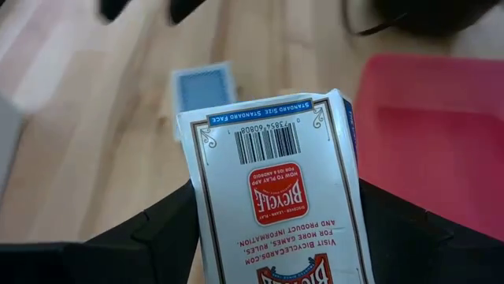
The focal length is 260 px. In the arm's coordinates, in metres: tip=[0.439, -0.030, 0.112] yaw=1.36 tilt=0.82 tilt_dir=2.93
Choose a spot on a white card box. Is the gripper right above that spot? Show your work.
White card box: at (275, 196)
Spot straight below the gripper: (277, 188)
Error right in the image ≈ -0.002 m
Error up in the image ≈ -0.009 m
Image right, in the arm's axes = (cos(yaw), sin(yaw)) = (cos(1.36), sin(1.36)) = (0.209, 0.978)
Image up, in the arm's axes = (-sin(yaw), cos(yaw)) = (-0.978, 0.209)
Move = error right × image right + error up × image up = -0.002 × (0.209, 0.978) + (-0.009) × (-0.978, 0.209) = (0.008, -0.004) m
Target = tip + move = (0.439, -0.030) + (0.008, -0.004) = (0.447, -0.034) m
Length of the move = √(0.008² + (-0.004)²) = 0.009 m
Lined up (within 0.02 m)? 0.009 < 0.02, so yes
